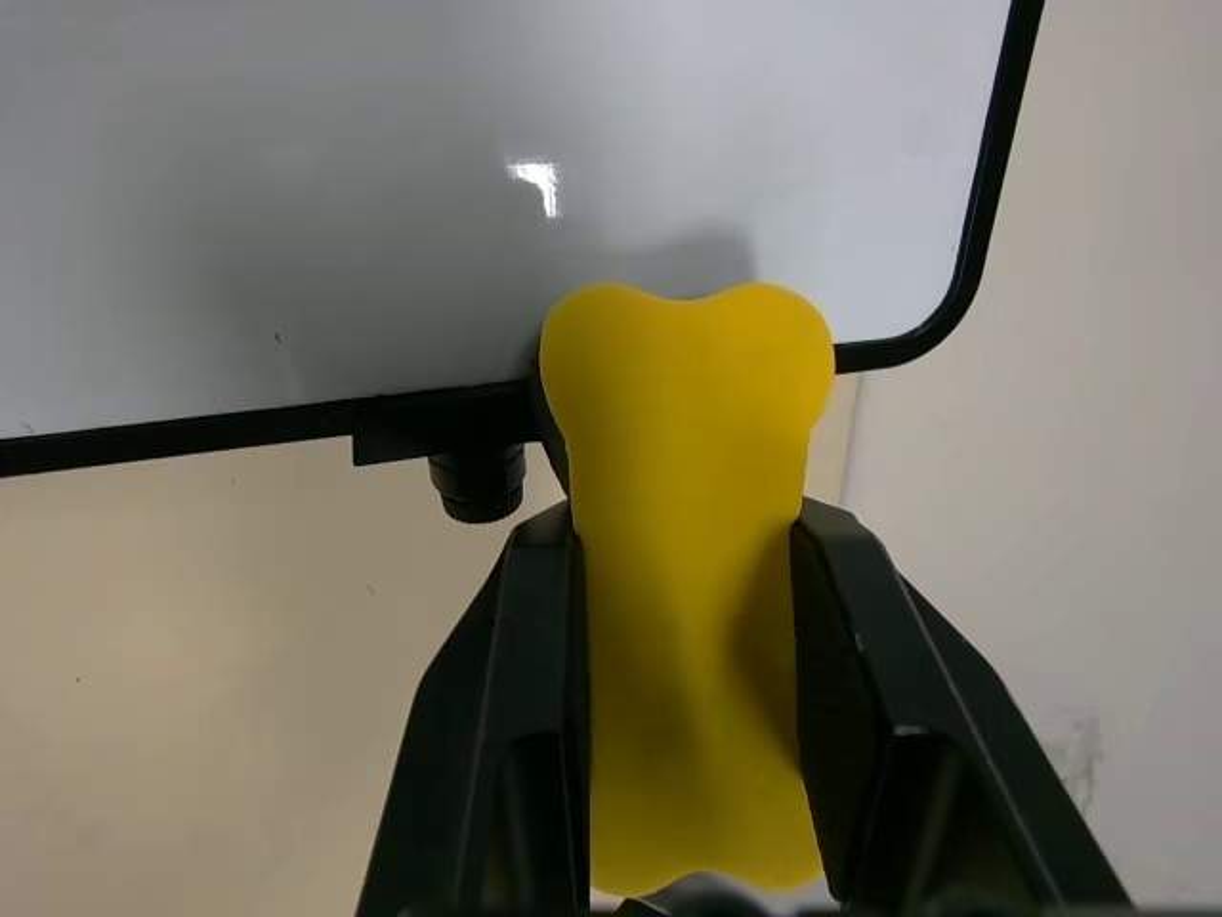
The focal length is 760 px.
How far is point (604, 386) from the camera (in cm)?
8.3
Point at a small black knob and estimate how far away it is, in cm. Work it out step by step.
Pixel: (478, 486)
Endpoints: (435, 489), (524, 476)
Size in the image = sqrt((524 - 435)^2 + (489 - 476)^2) = 90 px
True size ≈ 1.2 cm
Distance from the camera = focal length * true size / size in the image = 760 * 1.2 / 90 = 10.1 cm
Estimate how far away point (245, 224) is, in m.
0.08
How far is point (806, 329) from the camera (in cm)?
8.8
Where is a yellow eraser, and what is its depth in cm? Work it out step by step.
Pixel: (688, 629)
Endpoints: (685, 301), (692, 872)
Size in the image = sqrt((692 - 685)^2 + (872 - 301)^2) = 571 px
True size ≈ 6.6 cm
Distance from the camera = focal length * true size / size in the image = 760 * 6.6 / 571 = 8.8 cm
